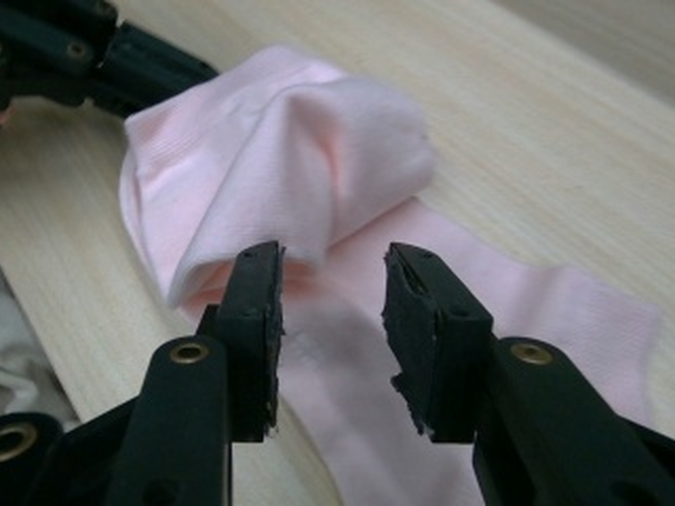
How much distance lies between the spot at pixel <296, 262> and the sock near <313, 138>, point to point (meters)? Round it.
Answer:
0.04 m
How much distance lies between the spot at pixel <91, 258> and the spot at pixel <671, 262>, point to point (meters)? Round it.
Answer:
0.18 m
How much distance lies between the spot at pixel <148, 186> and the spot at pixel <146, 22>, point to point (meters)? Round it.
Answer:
0.11 m
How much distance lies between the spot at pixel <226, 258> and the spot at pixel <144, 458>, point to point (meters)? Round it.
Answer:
0.06 m
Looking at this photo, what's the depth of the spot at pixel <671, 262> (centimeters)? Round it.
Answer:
14 cm
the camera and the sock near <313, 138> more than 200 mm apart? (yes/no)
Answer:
no
